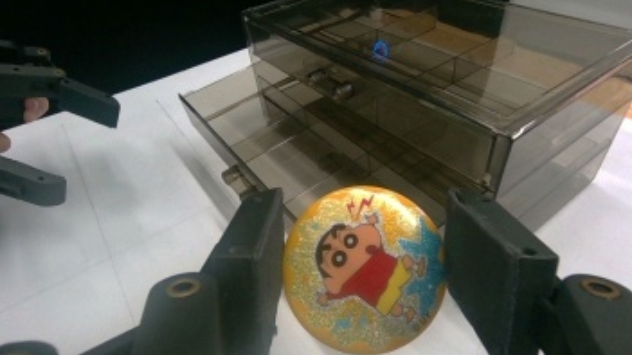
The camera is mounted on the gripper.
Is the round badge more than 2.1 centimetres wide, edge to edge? Yes
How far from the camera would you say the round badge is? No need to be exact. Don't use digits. Eight centimetres
